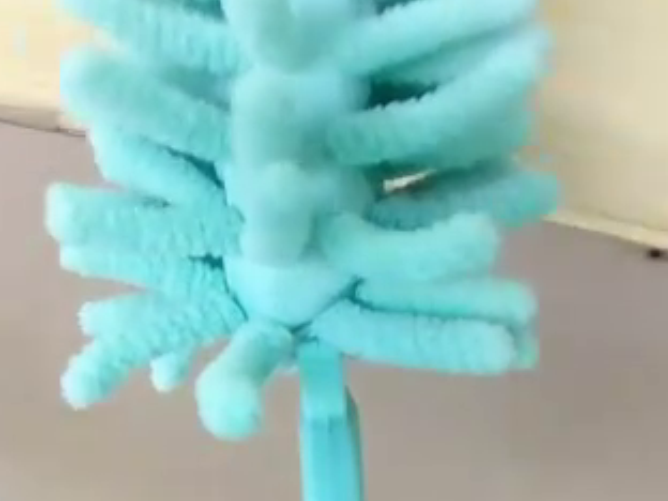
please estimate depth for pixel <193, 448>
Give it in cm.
64.5 cm
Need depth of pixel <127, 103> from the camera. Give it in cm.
12.6 cm
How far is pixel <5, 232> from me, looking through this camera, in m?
0.713 m
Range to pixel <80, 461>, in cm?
68.4 cm
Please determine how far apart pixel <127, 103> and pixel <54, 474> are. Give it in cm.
66.1 cm
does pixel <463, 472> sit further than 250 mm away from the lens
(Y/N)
Y
